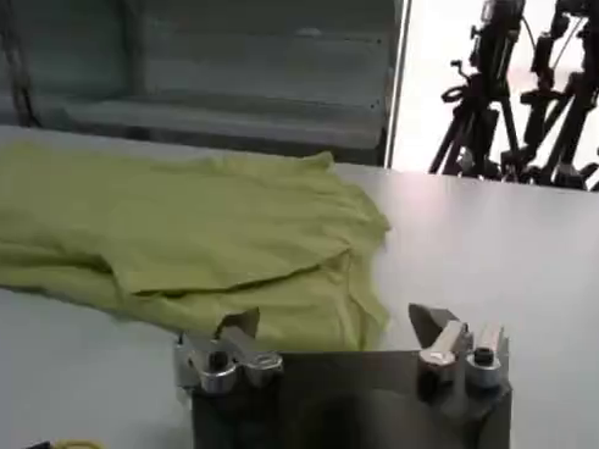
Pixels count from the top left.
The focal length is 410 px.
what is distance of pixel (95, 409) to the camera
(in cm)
19.3 cm
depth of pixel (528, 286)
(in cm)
29.5 cm
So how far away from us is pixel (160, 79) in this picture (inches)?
57.9 in
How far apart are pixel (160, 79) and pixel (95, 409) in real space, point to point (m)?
1.462 m
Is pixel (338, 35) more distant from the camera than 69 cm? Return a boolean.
true
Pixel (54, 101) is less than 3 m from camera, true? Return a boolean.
true
